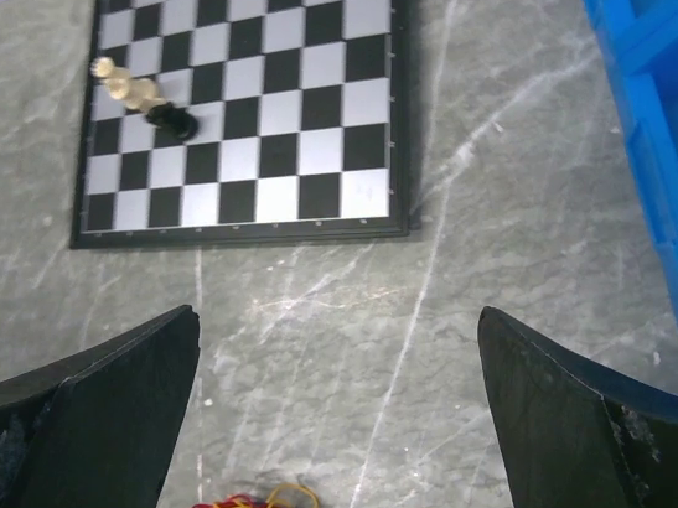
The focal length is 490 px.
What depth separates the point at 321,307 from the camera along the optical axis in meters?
0.380

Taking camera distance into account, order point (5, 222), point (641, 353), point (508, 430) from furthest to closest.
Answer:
point (5, 222) → point (641, 353) → point (508, 430)

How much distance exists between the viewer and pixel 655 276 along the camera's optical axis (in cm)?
30.4

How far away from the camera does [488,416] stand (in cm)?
32.6

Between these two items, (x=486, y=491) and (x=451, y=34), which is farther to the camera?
(x=451, y=34)

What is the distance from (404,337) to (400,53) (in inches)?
8.38

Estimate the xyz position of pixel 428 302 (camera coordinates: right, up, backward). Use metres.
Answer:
(0.065, -0.036, -0.351)

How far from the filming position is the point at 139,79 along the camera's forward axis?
422mm

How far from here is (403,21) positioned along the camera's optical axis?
1.217 feet

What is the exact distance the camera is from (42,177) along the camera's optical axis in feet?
1.660

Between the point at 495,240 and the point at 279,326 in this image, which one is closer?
the point at 495,240

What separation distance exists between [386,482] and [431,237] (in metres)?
0.179

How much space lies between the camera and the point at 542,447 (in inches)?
3.79

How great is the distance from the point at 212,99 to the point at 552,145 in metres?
0.275

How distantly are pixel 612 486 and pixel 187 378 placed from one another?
10.9cm

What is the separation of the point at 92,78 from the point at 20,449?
0.484m

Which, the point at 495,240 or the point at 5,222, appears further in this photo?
the point at 5,222

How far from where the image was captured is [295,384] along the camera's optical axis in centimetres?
37.8

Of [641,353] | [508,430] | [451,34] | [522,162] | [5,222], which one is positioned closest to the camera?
[508,430]

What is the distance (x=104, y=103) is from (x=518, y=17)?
37.0 cm

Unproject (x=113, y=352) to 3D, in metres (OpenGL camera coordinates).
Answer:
(-0.047, -0.021, -0.103)

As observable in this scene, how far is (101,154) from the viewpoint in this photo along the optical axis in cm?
45.4

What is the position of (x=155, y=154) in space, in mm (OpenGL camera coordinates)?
(-160, 87, -431)
